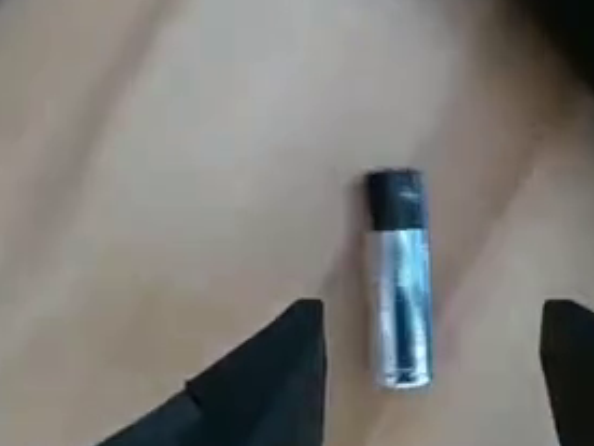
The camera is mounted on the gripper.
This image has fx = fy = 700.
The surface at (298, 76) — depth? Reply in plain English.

Measured from the camera, the surface at (298, 76) is 16.8 centimeters away.

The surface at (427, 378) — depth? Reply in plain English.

Measured from the camera, the surface at (427, 378) is 16.1 centimeters away.

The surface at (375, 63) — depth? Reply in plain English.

Measured from the camera, the surface at (375, 63) is 17.2 centimeters away.

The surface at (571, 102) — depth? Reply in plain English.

Measured from the camera, the surface at (571, 102) is 18.0 centimeters away.

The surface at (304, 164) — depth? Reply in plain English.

Measured from the camera, the surface at (304, 164) is 16.7 centimeters away.

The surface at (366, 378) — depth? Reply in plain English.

Measured from the camera, the surface at (366, 378) is 16.5 centimeters away.

